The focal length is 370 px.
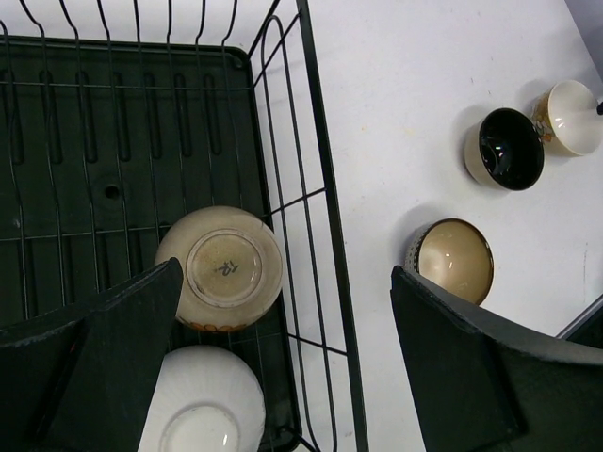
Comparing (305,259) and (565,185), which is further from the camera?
(565,185)

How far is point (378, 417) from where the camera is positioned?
440 millimetres

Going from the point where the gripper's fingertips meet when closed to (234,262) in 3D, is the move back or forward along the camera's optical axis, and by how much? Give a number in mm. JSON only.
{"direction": "forward", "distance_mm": 138}

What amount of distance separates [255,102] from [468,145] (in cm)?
29.6

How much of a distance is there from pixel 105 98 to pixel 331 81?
10.42 inches

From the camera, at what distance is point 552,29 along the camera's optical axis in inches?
24.69

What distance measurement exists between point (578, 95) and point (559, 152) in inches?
3.68

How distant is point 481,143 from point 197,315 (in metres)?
0.444

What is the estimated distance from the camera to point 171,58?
0.380 meters

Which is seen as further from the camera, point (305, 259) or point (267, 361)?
point (305, 259)

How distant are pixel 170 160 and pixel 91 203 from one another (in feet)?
0.276

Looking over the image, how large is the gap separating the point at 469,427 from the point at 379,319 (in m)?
0.383

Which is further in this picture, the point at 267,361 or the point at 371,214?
the point at 371,214

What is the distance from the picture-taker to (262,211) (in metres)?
0.396

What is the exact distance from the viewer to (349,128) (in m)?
0.473

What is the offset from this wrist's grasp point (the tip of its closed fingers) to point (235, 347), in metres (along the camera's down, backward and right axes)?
(0.101, -0.218, -0.059)

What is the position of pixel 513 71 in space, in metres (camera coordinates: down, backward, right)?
(-0.252, -0.584, 0.341)

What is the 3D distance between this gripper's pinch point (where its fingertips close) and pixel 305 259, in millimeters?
285

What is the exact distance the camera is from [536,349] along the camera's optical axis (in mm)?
70

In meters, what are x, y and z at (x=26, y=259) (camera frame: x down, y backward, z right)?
(0.028, -0.323, -0.242)

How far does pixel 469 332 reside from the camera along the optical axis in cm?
8.4

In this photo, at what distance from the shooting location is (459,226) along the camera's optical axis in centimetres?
44.9

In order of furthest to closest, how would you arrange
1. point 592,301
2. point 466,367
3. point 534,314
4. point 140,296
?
point 592,301, point 534,314, point 140,296, point 466,367

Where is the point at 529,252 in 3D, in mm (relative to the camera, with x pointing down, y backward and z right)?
(37, -550, 346)

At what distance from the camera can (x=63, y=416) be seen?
7.4 centimetres

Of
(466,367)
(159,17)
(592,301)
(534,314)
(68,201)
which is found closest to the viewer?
(466,367)

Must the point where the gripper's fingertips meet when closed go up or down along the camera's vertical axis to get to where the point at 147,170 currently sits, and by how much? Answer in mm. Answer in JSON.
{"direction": "up", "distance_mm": 75}
